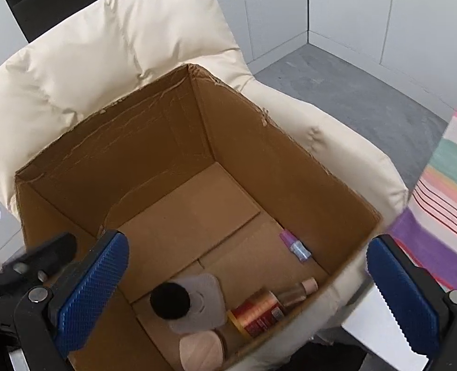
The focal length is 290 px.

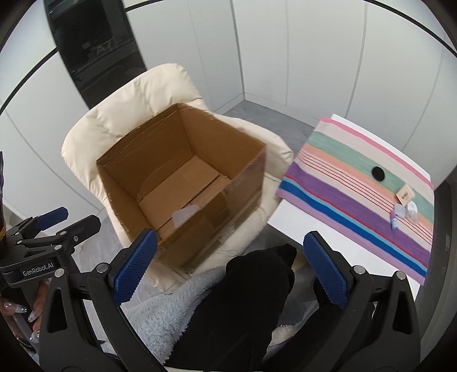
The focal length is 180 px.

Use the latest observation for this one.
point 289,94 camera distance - 113.5 cm
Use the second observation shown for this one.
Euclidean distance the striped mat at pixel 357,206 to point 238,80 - 134.1 cm
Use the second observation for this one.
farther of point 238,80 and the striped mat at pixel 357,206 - point 238,80
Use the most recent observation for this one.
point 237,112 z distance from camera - 140.5 cm
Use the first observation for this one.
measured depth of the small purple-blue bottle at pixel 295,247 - 40.2 cm
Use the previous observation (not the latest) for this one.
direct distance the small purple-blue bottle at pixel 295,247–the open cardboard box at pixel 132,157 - 26.8 cm
